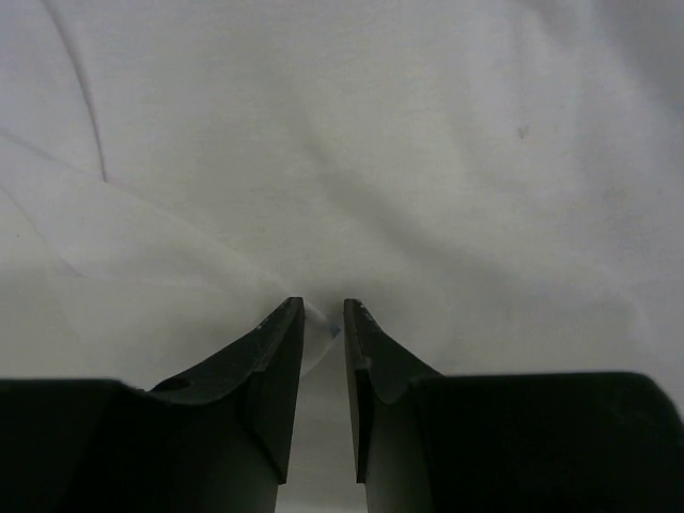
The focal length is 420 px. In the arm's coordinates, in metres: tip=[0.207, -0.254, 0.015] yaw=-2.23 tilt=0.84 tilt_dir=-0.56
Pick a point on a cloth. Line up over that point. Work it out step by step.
Cloth: pixel (462, 165)
Going straight down, the gripper lands at: (324, 305)
Gap right in the image: about 0.051 m
Gap up in the image: about 0.051 m
Image right, in the arm's axes = (cos(yaw), sin(yaw)) = (cos(-2.23), sin(-2.23)) = (-0.612, -0.790)
Image up, in the arm's axes = (-sin(yaw), cos(yaw)) = (0.790, -0.612)
Move = gap right * image right + gap up * image up = 0.051 * (-0.612, -0.790) + 0.051 * (0.790, -0.612) = (0.009, -0.072) m
Target = tip + move = (0.207, -0.254) + (0.009, -0.072) = (0.216, -0.326) m
Distance to move = sqrt(0.009^2 + (-0.072)^2) = 0.073 m
Lined up before moving (within 0.02 m)? 0.073 >= 0.02, so no
